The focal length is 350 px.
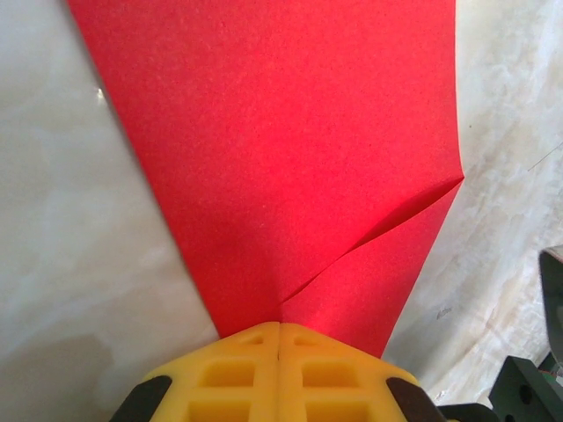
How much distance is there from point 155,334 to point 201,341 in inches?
0.48

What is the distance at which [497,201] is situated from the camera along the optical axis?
160 millimetres

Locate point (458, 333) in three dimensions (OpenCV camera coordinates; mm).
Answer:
(98, 64, 184)

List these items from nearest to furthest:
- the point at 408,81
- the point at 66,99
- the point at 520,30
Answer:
the point at 66,99 < the point at 408,81 < the point at 520,30

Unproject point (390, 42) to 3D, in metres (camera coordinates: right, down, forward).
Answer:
(0.028, -0.042, 0.085)

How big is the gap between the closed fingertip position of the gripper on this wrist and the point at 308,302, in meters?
0.013

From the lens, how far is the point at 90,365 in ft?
0.213

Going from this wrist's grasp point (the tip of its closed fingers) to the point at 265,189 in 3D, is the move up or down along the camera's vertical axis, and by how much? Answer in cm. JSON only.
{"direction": "up", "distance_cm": 4.0}

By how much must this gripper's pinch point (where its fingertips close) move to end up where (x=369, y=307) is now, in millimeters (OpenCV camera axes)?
(30, -3, 21)

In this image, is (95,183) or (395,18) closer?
(95,183)

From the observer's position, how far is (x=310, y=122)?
7.8cm

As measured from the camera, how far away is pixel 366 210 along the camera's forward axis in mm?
99

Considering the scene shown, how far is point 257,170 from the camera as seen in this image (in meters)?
0.073

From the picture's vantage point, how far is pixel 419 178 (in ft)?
0.365

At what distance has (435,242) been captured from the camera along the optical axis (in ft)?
0.439

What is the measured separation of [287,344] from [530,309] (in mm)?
277

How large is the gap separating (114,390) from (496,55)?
151mm

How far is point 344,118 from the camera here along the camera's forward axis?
84mm

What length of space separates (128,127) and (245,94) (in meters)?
0.022

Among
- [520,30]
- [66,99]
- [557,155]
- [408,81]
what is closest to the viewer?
[66,99]

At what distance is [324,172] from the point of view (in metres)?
0.085

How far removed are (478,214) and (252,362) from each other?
5.02 inches

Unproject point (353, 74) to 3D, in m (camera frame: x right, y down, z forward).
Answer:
(0.018, -0.033, 0.081)

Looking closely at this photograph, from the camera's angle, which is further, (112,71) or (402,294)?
(402,294)

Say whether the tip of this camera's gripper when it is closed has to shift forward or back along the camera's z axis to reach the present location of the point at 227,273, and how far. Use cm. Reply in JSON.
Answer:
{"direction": "back", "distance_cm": 1.8}

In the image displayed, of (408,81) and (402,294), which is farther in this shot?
(402,294)
